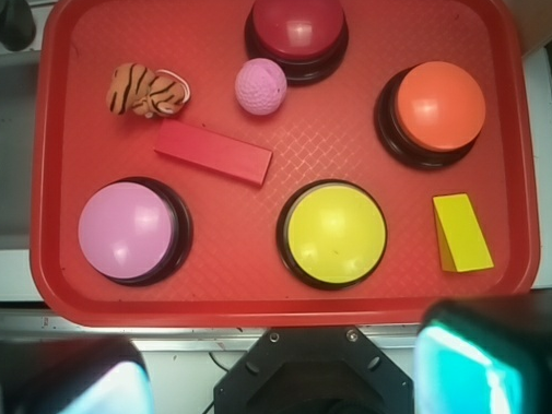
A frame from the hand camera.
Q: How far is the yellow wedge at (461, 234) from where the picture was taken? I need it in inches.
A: The yellow wedge at (461, 234) has a depth from the camera of 11.2 in.
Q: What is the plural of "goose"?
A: The plural of "goose" is "geese".
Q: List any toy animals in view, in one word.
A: Tiger
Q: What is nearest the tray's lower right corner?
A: It is a yellow wedge-shaped block.
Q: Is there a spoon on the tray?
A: No, there is no spoon on the tray.
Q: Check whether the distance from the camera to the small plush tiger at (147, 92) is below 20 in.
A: yes
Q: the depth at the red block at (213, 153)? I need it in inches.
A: The red block at (213, 153) lies at roughly 11.5 in from the camera.
